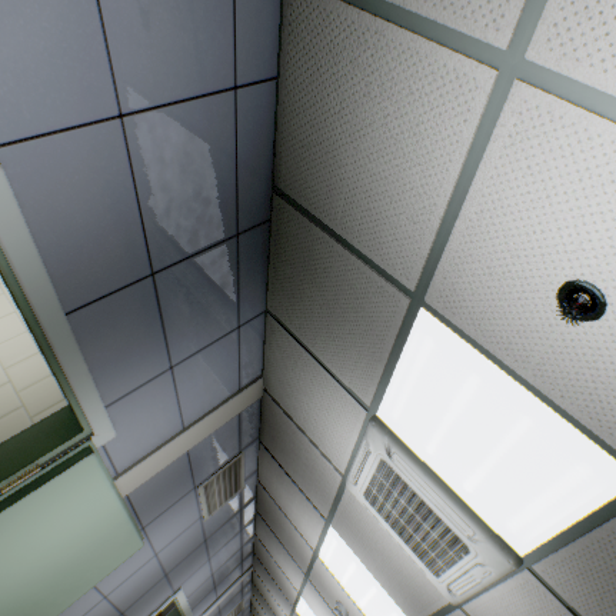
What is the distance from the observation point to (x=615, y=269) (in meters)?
1.24

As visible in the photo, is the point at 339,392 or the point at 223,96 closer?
the point at 223,96

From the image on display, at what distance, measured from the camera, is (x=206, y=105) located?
1.80 m

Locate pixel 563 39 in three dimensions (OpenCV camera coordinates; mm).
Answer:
(643, -674, 1046)

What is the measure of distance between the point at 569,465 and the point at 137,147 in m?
2.03

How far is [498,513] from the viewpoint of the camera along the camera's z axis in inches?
88.5

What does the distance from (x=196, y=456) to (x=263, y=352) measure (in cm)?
110

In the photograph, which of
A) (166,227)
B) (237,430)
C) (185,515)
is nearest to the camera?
(166,227)

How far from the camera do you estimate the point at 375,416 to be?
2.71 metres

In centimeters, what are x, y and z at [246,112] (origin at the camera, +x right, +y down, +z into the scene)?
(-27, -87, 195)

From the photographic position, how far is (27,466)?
253cm

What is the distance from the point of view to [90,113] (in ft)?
5.01

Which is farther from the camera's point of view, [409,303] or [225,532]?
[225,532]

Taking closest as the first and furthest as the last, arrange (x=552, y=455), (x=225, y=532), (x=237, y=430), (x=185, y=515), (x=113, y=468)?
(x=552, y=455) < (x=113, y=468) < (x=237, y=430) < (x=185, y=515) < (x=225, y=532)

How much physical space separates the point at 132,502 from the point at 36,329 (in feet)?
7.06

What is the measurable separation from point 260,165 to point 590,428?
5.83 ft

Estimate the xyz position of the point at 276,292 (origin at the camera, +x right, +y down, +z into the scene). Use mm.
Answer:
(-189, -113, 2894)

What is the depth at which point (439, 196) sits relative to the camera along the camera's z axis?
1578 mm

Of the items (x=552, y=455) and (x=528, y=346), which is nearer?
(x=528, y=346)

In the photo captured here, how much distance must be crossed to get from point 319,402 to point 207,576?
15.9 feet

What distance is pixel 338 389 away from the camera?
9.48ft

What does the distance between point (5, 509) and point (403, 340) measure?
7.00 ft

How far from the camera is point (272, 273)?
2818 millimetres
